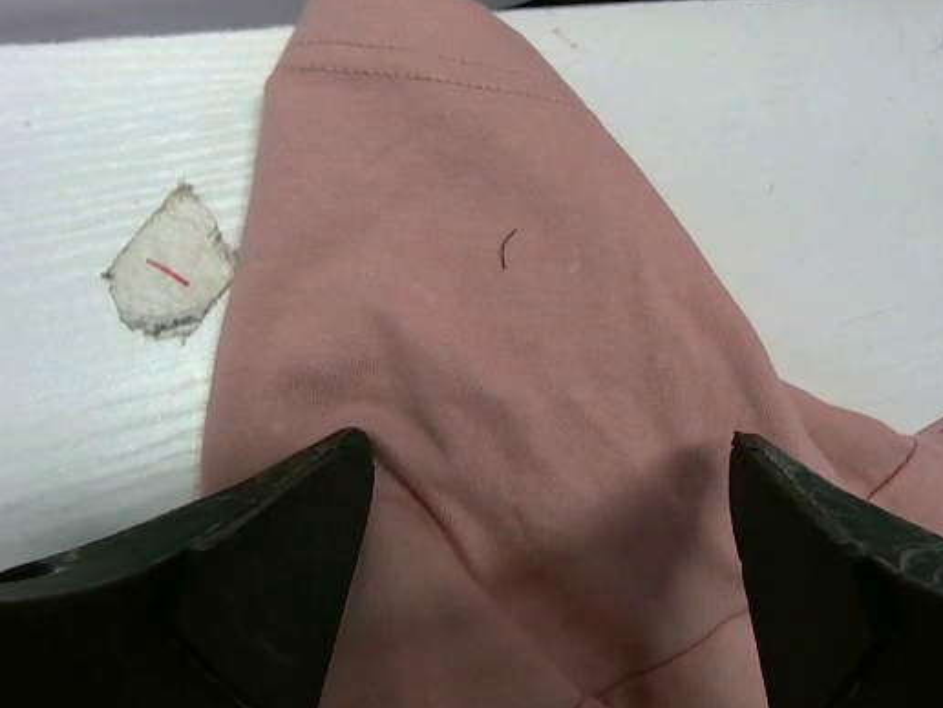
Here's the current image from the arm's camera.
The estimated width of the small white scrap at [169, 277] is 0.027 metres.
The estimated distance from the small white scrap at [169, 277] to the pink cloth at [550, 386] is 0.082 metres.
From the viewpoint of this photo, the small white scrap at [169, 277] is 0.146 metres away.
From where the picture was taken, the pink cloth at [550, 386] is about 0.160 metres away.
